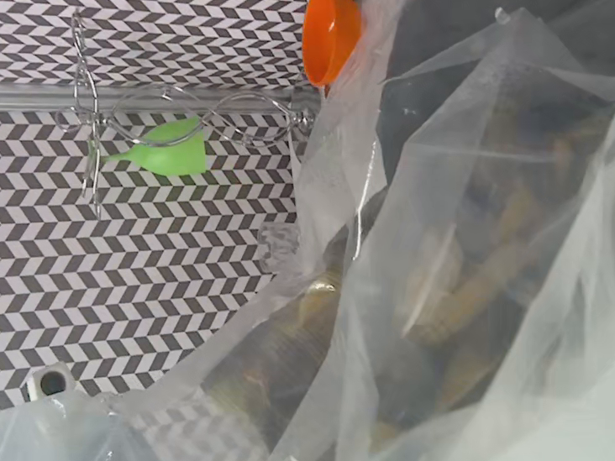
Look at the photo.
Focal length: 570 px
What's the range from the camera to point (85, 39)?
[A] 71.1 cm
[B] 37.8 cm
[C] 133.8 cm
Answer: A
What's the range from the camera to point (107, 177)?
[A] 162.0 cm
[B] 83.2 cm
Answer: B
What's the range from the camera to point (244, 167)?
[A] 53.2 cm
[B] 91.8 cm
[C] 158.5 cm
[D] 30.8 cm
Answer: B
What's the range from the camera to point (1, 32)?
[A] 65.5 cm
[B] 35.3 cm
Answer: A
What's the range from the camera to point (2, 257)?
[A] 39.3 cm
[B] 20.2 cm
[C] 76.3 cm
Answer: C
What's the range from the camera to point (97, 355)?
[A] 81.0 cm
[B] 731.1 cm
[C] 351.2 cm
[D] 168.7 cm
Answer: A
